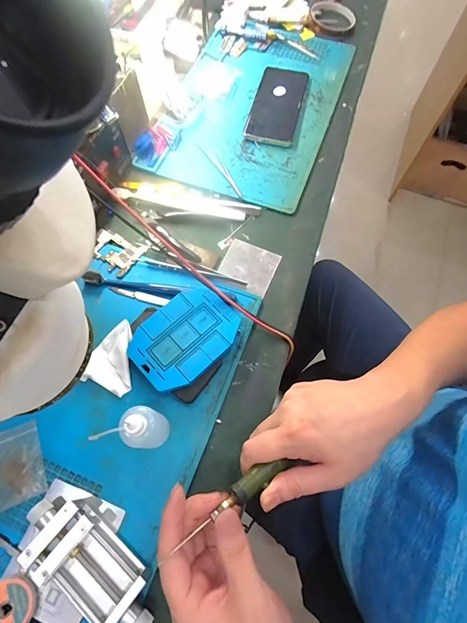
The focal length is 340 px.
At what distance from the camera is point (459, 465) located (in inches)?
10.70

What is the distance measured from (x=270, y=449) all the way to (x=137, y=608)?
6.94 inches

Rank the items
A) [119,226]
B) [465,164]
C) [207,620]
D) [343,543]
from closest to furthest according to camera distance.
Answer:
[207,620], [343,543], [119,226], [465,164]

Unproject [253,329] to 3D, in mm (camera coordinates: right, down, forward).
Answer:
(24, 22, 398)

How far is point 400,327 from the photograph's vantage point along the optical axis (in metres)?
0.623

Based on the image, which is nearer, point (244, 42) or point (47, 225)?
point (47, 225)

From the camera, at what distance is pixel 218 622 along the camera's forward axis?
22.2 cm

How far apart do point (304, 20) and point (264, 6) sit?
82 millimetres

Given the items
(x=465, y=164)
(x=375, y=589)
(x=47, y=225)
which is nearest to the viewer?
(x=47, y=225)

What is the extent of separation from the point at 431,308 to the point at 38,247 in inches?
59.32

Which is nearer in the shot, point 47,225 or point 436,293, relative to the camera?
point 47,225

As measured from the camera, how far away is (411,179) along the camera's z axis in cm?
134.4

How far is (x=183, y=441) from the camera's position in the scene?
35.2 centimetres

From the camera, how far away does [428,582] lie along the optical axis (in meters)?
0.250

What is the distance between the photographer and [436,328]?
348 millimetres

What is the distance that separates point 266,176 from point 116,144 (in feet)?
0.675

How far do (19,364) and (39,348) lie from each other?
0.010 m

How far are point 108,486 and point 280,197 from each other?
403mm

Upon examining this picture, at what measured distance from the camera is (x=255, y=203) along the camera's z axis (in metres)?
0.464

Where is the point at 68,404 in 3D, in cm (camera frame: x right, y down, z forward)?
(-17.8, 10.1, 36.3)

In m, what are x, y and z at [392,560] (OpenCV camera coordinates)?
(0.137, 0.214, 0.289)

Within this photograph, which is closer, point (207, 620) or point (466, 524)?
point (207, 620)

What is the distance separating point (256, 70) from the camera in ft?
1.849
